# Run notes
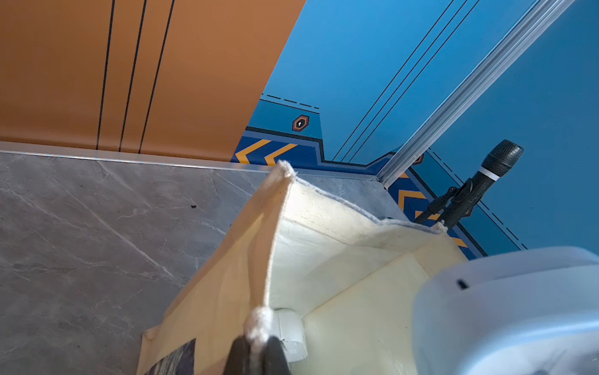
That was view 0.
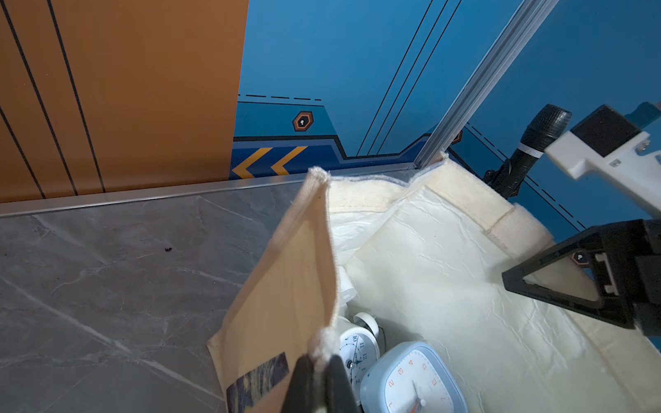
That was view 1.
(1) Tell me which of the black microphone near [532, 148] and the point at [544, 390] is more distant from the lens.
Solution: The black microphone near [532, 148]
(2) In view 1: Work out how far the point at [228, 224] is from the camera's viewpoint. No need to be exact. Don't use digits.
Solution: Forty-six centimetres
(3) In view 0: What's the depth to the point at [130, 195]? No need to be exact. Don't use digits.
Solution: Forty-three centimetres
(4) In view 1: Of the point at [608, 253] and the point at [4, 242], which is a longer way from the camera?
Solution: The point at [4, 242]
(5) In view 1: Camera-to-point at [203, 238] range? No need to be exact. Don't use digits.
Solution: Forty-three centimetres
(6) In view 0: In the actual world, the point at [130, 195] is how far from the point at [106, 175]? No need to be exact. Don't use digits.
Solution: Five centimetres
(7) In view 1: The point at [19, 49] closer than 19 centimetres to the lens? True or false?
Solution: False
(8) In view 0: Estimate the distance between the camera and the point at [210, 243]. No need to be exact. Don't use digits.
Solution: Forty-six centimetres
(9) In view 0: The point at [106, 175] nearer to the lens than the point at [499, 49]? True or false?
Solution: True
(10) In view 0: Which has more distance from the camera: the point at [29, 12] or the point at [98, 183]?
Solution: The point at [98, 183]
